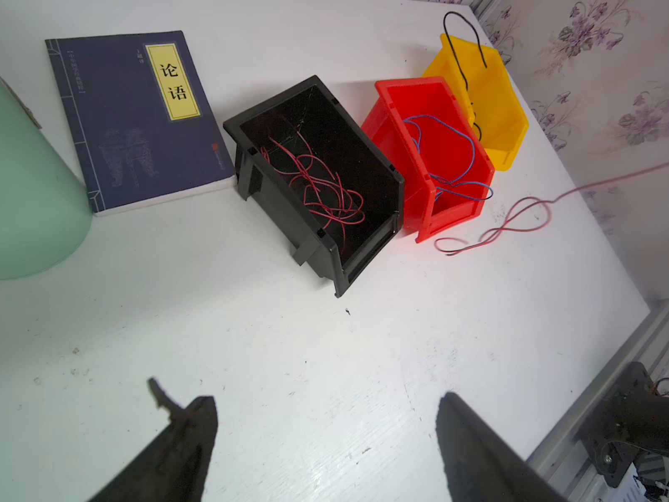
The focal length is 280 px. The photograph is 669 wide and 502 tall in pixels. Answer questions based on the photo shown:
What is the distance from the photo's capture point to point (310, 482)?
0.837ft

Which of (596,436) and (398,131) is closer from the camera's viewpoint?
(398,131)

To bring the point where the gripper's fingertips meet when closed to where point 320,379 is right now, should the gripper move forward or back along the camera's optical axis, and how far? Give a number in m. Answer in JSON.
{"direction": "forward", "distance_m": 0.188}

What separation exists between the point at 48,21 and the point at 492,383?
0.632 metres

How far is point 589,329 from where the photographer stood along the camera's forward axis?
1.522 feet

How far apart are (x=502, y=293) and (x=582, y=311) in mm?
175

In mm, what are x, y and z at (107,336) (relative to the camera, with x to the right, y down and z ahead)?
(-188, 66, 230)

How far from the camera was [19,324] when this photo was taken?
0.693 feet

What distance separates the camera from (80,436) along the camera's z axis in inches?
8.16

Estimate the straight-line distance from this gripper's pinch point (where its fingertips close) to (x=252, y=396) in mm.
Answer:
192

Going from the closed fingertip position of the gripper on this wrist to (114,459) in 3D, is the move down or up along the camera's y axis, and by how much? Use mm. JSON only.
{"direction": "down", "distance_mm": 99}

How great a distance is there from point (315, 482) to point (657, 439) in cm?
43.8

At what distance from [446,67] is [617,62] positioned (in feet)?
1.399

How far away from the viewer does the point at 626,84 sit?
553mm

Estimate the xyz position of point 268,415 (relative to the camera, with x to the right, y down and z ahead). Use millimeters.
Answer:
(-60, 140, 258)

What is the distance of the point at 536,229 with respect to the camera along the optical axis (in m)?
0.491

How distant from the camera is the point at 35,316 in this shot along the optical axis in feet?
0.709

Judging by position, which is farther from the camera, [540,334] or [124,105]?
[540,334]

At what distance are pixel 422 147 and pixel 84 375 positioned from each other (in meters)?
0.457

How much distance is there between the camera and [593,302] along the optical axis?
0.491 m

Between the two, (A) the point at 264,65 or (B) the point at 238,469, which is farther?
(A) the point at 264,65

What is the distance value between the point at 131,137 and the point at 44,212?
115mm

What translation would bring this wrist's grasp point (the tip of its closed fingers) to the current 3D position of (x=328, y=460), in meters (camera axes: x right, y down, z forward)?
(-0.003, 0.134, 0.170)

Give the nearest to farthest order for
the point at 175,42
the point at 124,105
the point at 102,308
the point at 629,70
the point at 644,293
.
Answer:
the point at 102,308 → the point at 124,105 → the point at 175,42 → the point at 629,70 → the point at 644,293

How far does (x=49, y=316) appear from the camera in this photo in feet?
0.718

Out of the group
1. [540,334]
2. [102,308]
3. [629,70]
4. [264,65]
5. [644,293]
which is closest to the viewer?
[102,308]

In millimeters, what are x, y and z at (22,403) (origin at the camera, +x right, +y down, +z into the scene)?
(-227, 104, 200)
